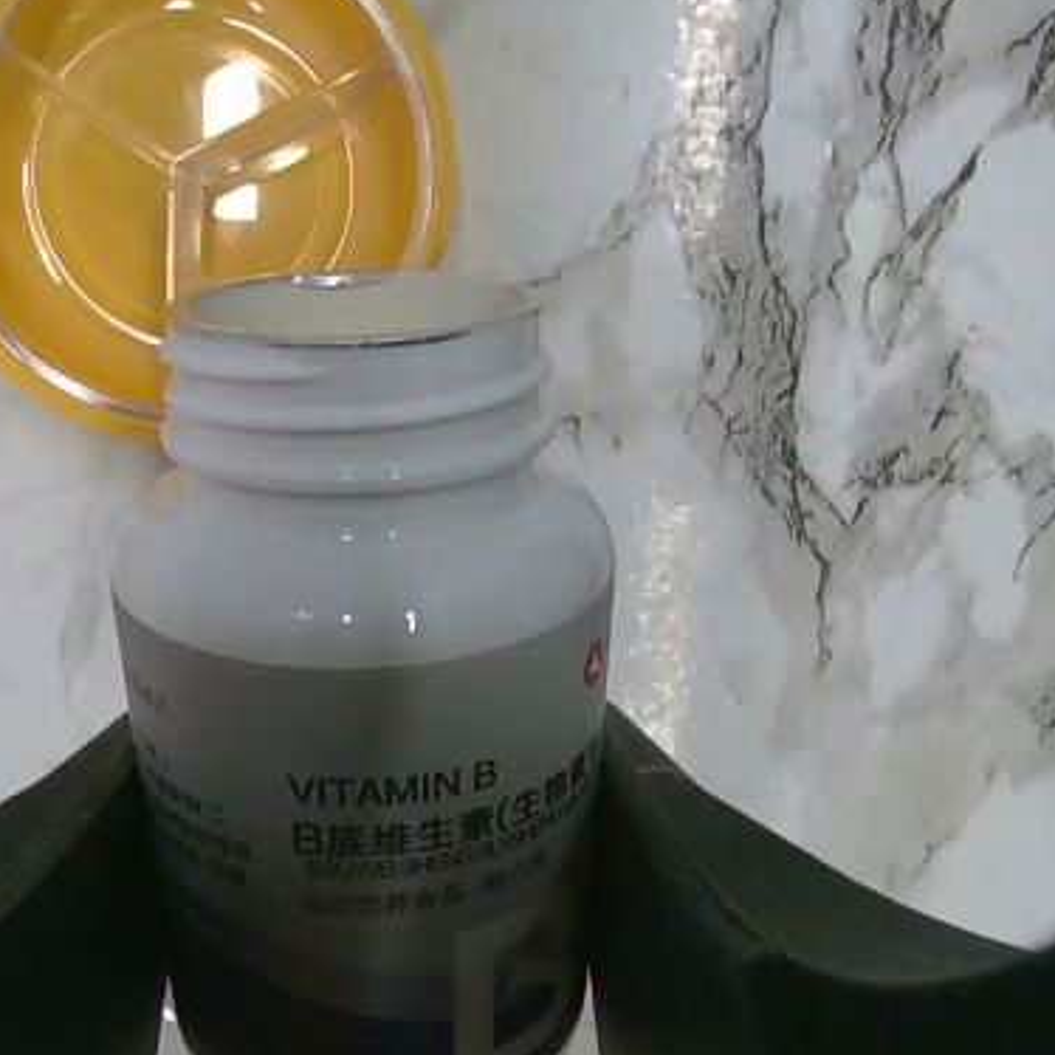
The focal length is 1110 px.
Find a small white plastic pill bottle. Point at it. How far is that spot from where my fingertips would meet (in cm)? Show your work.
Where the fingertips would meet: pixel (386, 722), depth ≈ 14.9 cm
Small white plastic pill bottle: pixel (365, 627), depth ≈ 9.0 cm
Ahead = object depth − fingertip depth = 9.0 − 14.9 = -5.9 cm
Right of the fingertips ≈ 0.1 cm
Down from the fingertips ≈ -1.5 cm
Distance = √(ahead² + right² + down²) = √((-5.9)² + 0.1² + (-1.5)²) = 6.1 cm
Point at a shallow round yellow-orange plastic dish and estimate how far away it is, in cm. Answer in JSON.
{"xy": [88, 176], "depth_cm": 15.7}
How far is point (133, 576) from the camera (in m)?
0.100
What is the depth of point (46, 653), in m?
0.177
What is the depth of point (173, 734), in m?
0.101
